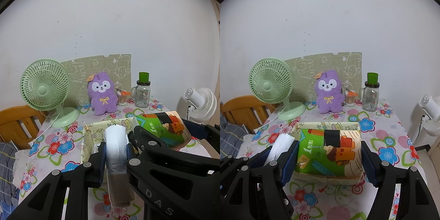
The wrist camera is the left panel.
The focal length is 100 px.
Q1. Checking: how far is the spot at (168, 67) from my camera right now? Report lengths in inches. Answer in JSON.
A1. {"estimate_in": 23.4}

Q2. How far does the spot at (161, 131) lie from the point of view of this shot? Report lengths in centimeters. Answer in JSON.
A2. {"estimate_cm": 11.1}

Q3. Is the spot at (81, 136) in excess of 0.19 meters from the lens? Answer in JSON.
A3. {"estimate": true}

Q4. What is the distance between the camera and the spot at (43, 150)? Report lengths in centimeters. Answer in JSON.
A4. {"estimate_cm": 34.4}

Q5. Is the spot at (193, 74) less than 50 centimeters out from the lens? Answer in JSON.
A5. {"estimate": false}

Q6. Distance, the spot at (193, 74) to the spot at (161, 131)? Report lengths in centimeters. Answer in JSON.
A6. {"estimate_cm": 89.9}

